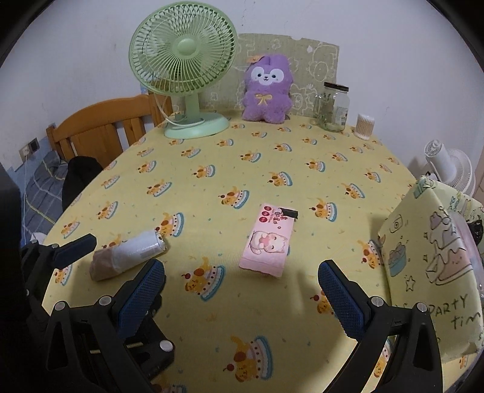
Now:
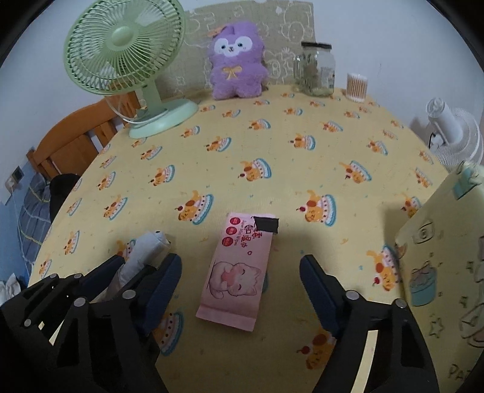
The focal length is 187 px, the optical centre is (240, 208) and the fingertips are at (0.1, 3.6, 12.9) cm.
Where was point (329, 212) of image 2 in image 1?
[331, 213]
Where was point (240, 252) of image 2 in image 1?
[272, 226]
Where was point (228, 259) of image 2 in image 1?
[264, 230]
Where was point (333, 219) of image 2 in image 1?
[334, 218]
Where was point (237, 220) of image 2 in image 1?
[268, 208]
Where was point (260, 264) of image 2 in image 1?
[287, 235]
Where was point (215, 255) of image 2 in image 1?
[255, 227]
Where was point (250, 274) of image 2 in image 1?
[280, 240]
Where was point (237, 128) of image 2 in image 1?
[265, 147]
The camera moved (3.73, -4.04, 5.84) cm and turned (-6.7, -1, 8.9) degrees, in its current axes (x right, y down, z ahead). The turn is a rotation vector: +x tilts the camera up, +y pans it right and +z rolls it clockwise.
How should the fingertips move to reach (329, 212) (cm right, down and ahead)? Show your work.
Same point in image 1: (331, 213)
Lens distortion: small
With the camera's turn undone = (331, 213) rotated by (6.7, 1, -8.9) degrees = (334, 176)
Shift in y = 176 - 212 = -36 px
Pixels from centre = 176 - 208 = -32 px
Depth = (focal length × move down - pixels from centre × move ahead) / shift = (187 × (-4.04) - (-32) × 5.84) / (-36) = (-755.48 - (-186.88)) / (-36) = -568.6 / (-36) = 15.8 cm
Right of the camera ≈ 8.1 cm
Down from the camera ≈ 0.4 cm
Offset = (right, down, depth) - fingertips = (8.1, 0.4, 15.8) - (0.1, 3.6, 12.9) = (8.0, -3.2, 2.9) cm
Between the fingers? no
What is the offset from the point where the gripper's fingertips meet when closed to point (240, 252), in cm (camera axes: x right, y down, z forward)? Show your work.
Same point in image 1: (272, 226)
Lens distortion: small
With the camera's turn undone = (272, 226) rotated by (6.7, 1, -8.9) degrees = (276, 199)
Shift in y = 199 - 252 = -53 px
Pixels from centre = 199 - 208 = -9 px
Depth = (focal length × move down - pixels from centre × move ahead) / shift = (187 × (-4.04) - (-9) × 5.84) / (-53) = (-755.48 - (-52.56)) / (-53) = -702.92 / (-53) = 13.3 cm
Right of the camera = (x - centre x) × depth / focal length = (240 - 240) × 13.3 / 187 = 0.0 cm
Down from the camera = (y - centre y) × depth / focal length = (252 - 208) × 13.3 / 187 = 3.1 cm
Offset = (right, down, depth) - fingertips = (0.0, 3.1, 13.3) - (0.1, 3.6, 12.9) = (-0.1, -0.5, 0.4) cm
Between the fingers? yes
